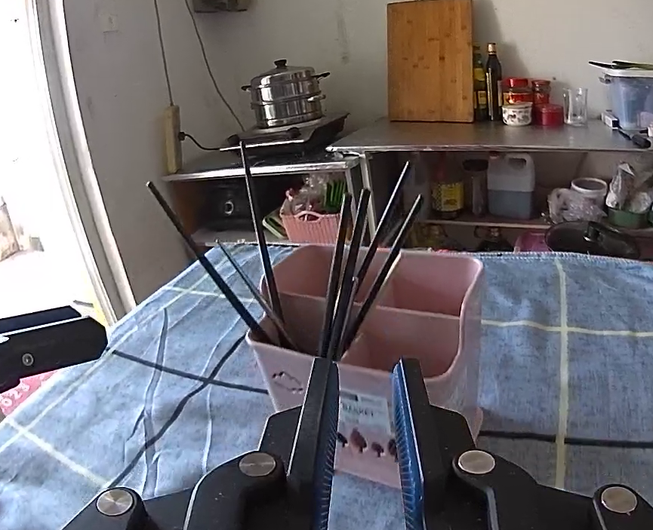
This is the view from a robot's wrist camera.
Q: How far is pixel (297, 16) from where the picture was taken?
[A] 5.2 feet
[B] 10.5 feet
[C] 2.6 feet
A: [A] 5.2 feet
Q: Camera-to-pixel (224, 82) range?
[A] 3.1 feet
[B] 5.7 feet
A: [B] 5.7 feet
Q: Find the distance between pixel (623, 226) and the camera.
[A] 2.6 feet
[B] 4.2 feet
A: [B] 4.2 feet
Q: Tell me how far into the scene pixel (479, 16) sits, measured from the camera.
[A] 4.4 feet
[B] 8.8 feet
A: [A] 4.4 feet
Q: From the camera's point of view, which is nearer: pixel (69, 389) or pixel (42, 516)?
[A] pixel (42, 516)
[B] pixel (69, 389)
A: [A] pixel (42, 516)
